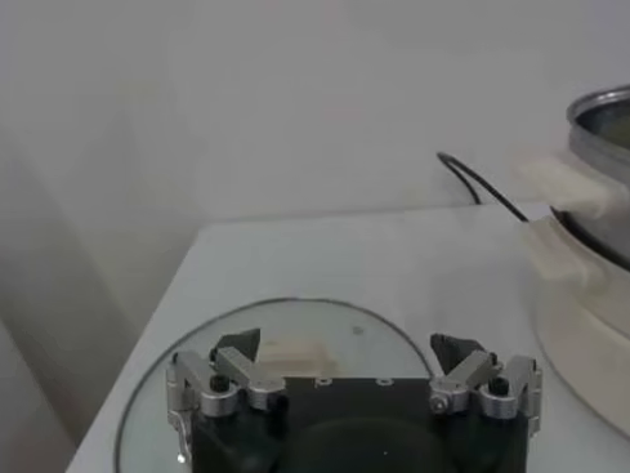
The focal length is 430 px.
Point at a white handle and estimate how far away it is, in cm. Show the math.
Location: (577, 190)
Opposite edges: (520, 169), (622, 208)
Size in the image = sqrt((622 - 520)^2 + (208 - 169)^2) = 109 px
Actual size: about 7.7 cm
Depth = focal length * actual size / size in the image = 430 * 7.7 / 109 = 30.4 cm
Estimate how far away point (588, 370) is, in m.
0.347
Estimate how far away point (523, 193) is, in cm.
69.2
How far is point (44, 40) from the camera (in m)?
0.561
